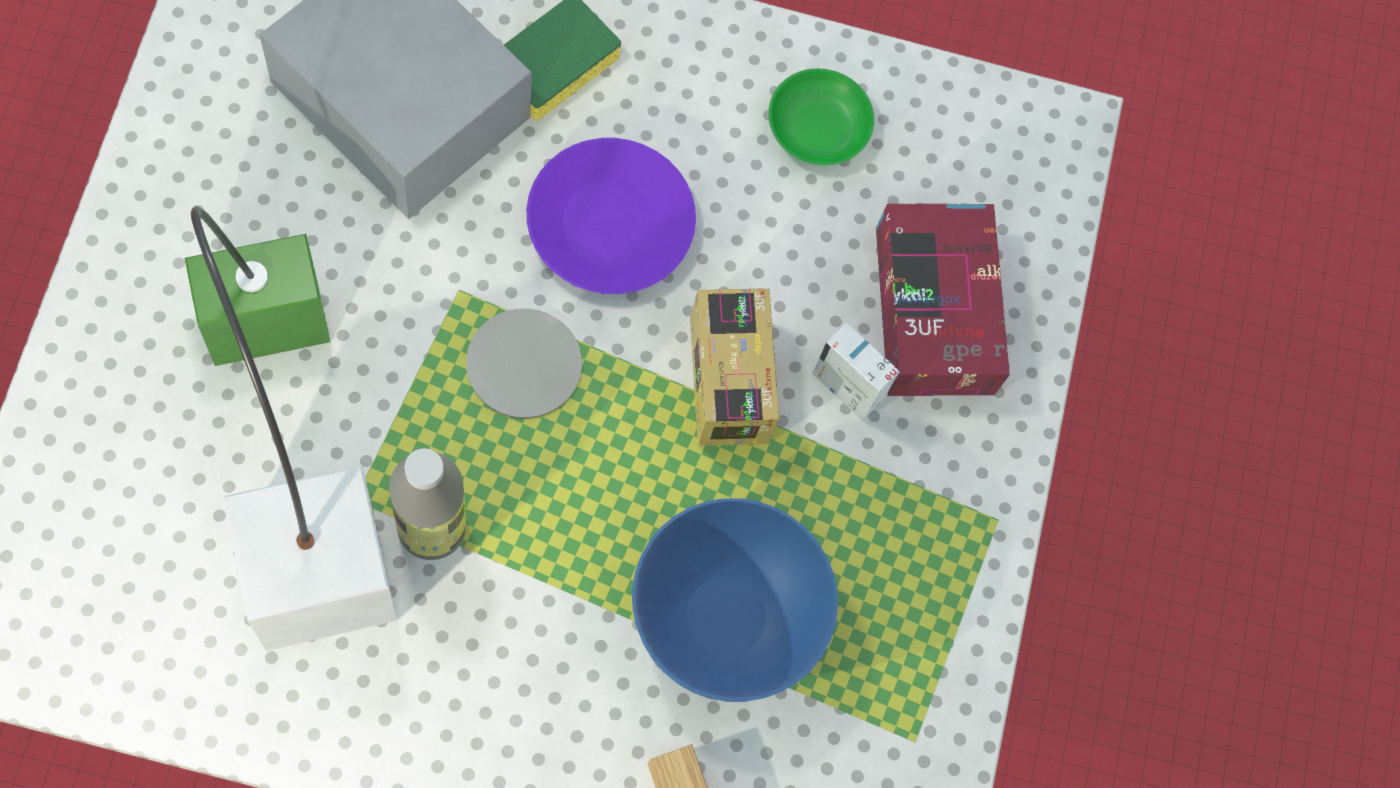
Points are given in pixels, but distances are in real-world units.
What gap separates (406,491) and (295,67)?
0.43 metres

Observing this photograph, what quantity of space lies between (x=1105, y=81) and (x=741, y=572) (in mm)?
1391

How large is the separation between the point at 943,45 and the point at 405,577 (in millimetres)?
1451

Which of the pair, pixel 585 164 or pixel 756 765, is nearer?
pixel 756 765

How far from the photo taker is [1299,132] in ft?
9.37

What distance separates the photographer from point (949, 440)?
179.6 cm

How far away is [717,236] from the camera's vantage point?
1.84 metres

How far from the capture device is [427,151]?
1.73m

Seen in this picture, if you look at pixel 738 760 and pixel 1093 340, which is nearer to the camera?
pixel 738 760

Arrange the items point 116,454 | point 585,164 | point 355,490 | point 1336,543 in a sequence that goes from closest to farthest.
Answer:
point 355,490 < point 116,454 < point 585,164 < point 1336,543

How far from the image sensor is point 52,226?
2.63 m

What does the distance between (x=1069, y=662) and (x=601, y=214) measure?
1.08 metres

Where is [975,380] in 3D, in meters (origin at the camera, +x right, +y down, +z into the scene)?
(0.248, -0.012, 1.770)

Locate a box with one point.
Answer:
[734, 367]

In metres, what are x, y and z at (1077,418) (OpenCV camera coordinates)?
(0.516, 0.034, 2.683)

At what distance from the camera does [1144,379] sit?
2711 millimetres

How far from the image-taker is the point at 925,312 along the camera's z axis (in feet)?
5.80

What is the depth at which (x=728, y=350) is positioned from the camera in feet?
5.65

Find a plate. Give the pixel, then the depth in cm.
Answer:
[611, 215], 183.0 cm
